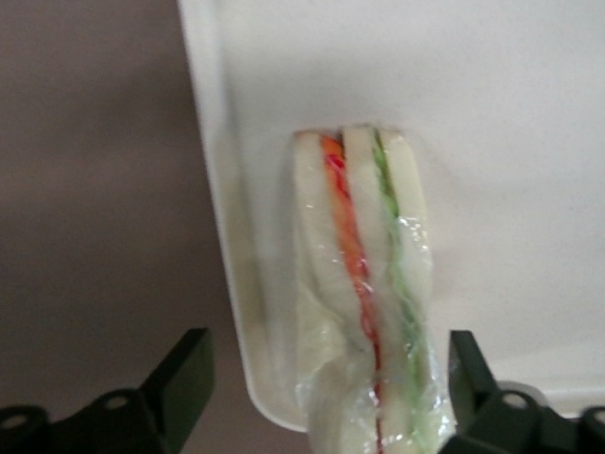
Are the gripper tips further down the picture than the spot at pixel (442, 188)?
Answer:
Yes
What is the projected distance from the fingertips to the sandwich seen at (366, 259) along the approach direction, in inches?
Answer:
0.8in
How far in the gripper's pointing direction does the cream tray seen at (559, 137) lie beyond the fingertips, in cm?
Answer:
5.6cm
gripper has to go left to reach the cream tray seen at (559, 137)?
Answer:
No
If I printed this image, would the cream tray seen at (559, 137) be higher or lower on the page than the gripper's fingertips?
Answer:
Higher
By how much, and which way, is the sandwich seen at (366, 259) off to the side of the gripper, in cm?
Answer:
1.1cm to the right
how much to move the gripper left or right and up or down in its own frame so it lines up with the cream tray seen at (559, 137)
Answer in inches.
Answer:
3.8in to the right; 2.7in up
